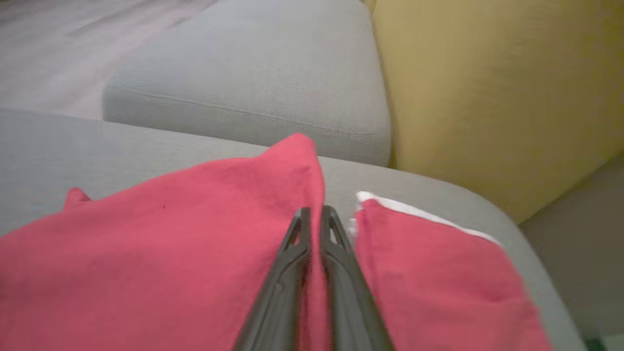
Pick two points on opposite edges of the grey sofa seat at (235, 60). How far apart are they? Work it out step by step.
Physical span ≈ 49.0 cm
Endpoints: (145, 46), (383, 85)
Span in the image = √((383 - 145)² + (85 - 46)²) = 241 px
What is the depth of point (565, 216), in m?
0.43
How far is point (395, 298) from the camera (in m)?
0.15
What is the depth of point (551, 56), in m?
0.27
